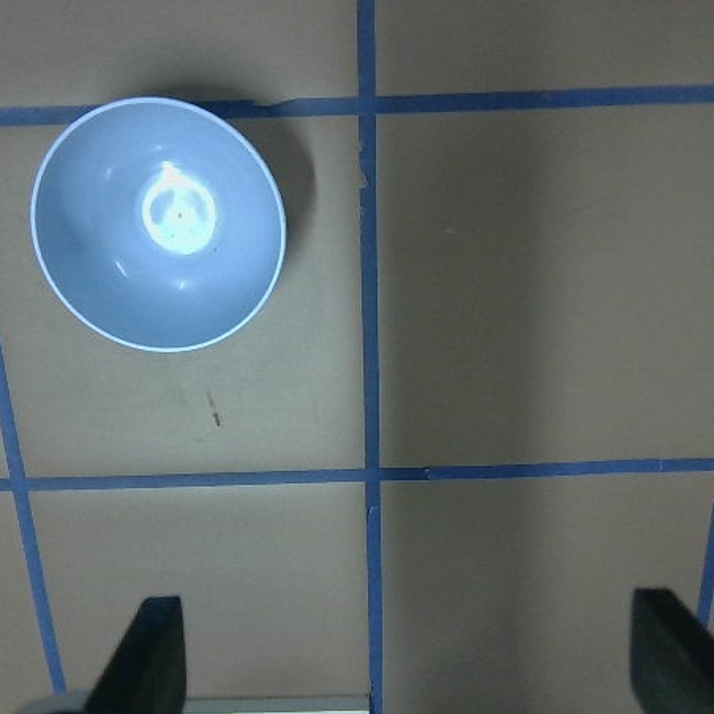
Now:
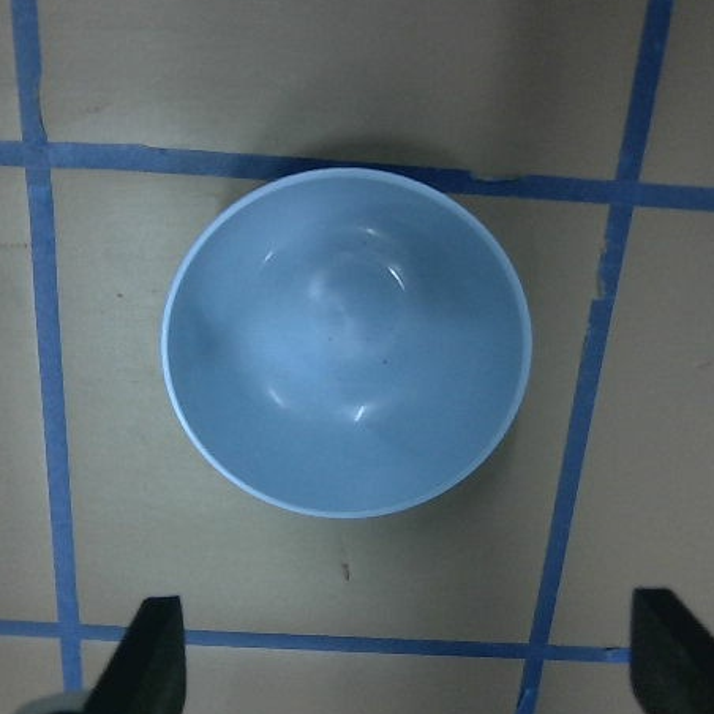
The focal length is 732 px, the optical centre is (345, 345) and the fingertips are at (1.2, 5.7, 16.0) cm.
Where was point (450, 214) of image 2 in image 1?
[219, 127]
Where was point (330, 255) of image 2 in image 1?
[156, 172]
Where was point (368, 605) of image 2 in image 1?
[238, 445]
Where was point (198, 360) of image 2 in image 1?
[69, 254]
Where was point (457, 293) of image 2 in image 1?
[238, 189]
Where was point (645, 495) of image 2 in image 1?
[430, 340]
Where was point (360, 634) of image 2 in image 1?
[237, 469]
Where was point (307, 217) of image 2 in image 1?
[124, 140]
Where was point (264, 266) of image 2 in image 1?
[109, 184]
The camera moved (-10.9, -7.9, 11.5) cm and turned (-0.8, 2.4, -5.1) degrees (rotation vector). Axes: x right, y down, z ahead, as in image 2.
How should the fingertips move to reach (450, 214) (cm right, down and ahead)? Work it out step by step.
In image 1: (219, 127)
Lens distortion: small
With the camera's turn undone = (219, 127) rotated by (0.8, -2.4, 5.1) degrees = (207, 102)
Shift in x = 207 − 450 = -243 px
Pixels from centre = 207 − 345 = -138 px
Depth = (focal length × move right − pixels from centre × move ahead) / shift = (732 × (-10.9) − (-138) × 11.5) / (-243) = (-7978.8 − (-1587)) / (-243) = -6391.8 / (-243) = 26.3 cm
Right of the camera = (x − centre x) × depth / focal length = (450 − 345) × 26.3 / 732 = 3.8 cm
Down from the camera = (y − centre y) × depth / focal length = (214 − 345) × 26.3 / 732 = -4.7 cm
From the fingertips = (right, down, depth) − fingertips = (3.8, -4.7, 26.3) − (1.2, 5.7, 16.0) = (2.6, -10.4, 10.3) cm
If I closed now, would that point be between the fingertips? no
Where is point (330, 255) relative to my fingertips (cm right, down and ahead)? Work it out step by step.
In image 1: (156, 172)
Lens distortion: small
With the camera's turn undone = (156, 172) rotated by (0.8, -2.4, 5.1) degrees = (139, 141)
Shift in x = 139 − 330 = -191 px
Pixels from centre = 139 − 345 = -206 px
Depth = (focal length × move right − pixels from centre × move ahead) / shift = (732 × (-10.9) − (-206) × 11.5) / (-191) = (-7978.8 − (-2369)) / (-191) = -5609.8 / (-191) = 29.4 cm
Right of the camera = (x − centre x) × depth / focal length = (330 − 345) × 29.4 / 732 = -0.6 cm
Down from the camera = (y − centre y) × depth / focal length = (255 − 345) × 29.4 / 732 = -3.6 cm
From the fingertips = (right, down, depth) − fingertips = (-0.6, -3.6, 29.4) − (1.2, 5.7, 16.0) = (-1.8, -9.3, 13.4) cm
If I closed now, would that point be between the fingertips? no
